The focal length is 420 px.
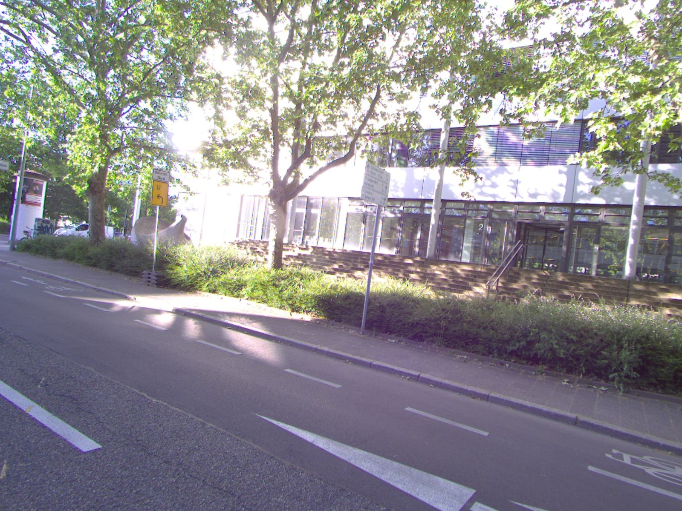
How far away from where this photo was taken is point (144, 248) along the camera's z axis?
15587mm

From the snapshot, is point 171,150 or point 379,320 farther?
point 171,150

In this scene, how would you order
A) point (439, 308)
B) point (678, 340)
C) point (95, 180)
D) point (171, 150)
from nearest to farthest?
point (678, 340) < point (439, 308) < point (95, 180) < point (171, 150)

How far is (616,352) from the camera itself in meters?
6.70

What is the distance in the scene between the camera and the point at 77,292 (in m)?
11.3

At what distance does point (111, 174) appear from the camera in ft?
63.3

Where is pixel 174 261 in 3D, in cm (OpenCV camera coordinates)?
(-533, 20, 1380)

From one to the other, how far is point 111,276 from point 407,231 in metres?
22.0

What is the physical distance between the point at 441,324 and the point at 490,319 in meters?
1.00

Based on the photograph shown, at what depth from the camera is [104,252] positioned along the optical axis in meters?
15.8

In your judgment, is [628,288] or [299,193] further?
[628,288]

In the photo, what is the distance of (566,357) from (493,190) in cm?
1494

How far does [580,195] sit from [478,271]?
651 centimetres

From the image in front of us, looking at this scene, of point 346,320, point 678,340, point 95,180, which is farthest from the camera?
point 95,180

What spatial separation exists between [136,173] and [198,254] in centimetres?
799

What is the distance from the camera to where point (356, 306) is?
9881 millimetres

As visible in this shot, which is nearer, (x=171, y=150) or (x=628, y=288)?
(x=628, y=288)

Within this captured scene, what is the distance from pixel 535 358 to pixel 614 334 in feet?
4.60

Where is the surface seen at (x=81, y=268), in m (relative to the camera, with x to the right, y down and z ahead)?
(-9.91, 0.47, 16.67)

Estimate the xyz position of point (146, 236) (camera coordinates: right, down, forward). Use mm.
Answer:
(-7196, -679, 16130)

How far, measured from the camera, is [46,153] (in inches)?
1771

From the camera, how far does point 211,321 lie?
927cm

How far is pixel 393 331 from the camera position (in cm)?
912
